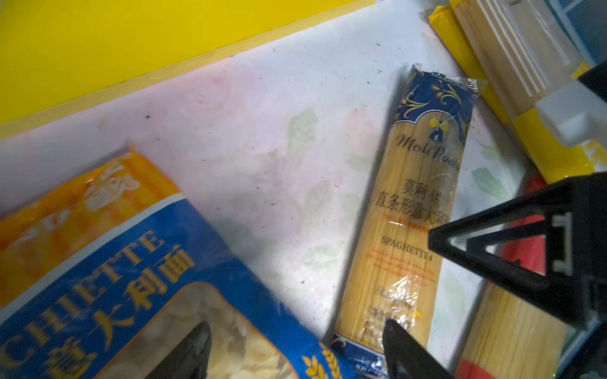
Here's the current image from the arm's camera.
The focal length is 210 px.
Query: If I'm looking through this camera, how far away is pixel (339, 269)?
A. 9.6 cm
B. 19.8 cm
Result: B.
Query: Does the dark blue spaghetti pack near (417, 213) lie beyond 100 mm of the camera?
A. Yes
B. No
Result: A.
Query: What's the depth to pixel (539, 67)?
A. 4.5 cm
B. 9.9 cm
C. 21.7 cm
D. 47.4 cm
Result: C.
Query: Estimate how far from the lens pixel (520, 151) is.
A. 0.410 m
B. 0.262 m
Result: B.
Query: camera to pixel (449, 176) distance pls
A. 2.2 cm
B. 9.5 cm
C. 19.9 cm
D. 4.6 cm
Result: C.
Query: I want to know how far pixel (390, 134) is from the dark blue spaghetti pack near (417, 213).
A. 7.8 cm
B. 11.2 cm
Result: A.
